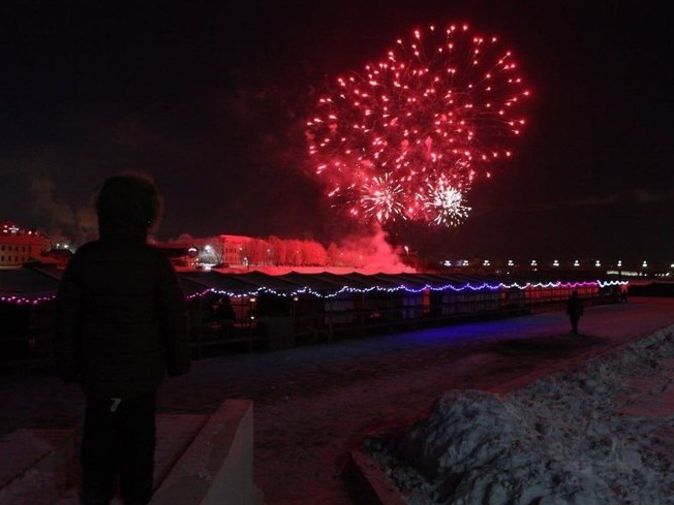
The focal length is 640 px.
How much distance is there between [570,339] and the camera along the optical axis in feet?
76.8

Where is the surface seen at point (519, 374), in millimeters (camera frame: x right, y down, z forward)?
(4303, 2879, 15040)

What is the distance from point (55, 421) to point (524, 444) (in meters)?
7.14

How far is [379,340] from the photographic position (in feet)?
75.1

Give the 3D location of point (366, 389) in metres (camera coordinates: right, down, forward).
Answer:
(0.59, 2.76, 12.87)

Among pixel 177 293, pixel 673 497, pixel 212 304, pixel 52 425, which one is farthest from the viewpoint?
pixel 212 304

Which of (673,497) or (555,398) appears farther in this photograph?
(555,398)

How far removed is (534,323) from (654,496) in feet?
87.8

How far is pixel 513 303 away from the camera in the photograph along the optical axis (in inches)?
1512

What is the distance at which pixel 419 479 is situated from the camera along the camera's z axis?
21.5 ft

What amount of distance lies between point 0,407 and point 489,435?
8.49 meters

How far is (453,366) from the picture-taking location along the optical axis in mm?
16438

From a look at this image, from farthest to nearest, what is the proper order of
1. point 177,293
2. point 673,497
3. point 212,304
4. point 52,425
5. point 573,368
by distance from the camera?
point 212,304, point 573,368, point 52,425, point 673,497, point 177,293

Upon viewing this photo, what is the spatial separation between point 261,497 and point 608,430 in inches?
183

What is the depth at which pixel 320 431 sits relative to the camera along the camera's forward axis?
9.41m

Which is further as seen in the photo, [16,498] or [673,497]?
[673,497]

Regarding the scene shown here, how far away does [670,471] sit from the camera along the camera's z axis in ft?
20.6

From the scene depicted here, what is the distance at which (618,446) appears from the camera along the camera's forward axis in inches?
262

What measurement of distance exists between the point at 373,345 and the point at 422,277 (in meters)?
11.7

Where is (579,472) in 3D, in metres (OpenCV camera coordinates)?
(2.10, 1.91, 5.54)

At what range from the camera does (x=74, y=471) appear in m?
4.21

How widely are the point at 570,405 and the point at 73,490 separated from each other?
769cm

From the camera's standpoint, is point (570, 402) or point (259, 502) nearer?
point (259, 502)
